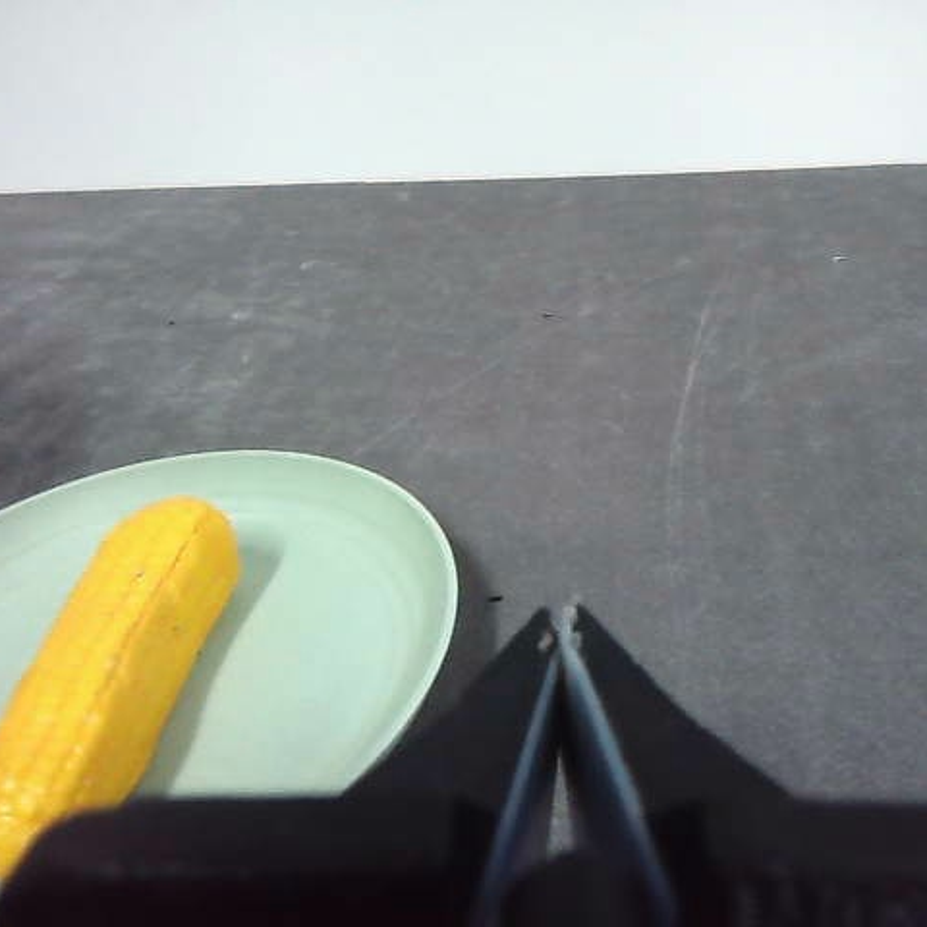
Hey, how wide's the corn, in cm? Somewhere near 3.9 centimetres.
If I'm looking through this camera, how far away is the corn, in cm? I'd say 22.2 centimetres.
